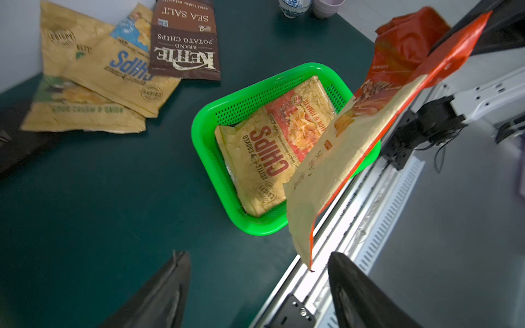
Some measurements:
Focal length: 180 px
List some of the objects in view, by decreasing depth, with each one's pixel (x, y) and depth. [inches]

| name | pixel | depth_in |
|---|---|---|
| tan chip bag | [116, 69] | 17.0 |
| tan chip bag | [261, 154] | 15.9 |
| green plastic basket | [231, 109] | 15.6 |
| tan chip bag | [59, 104] | 14.7 |

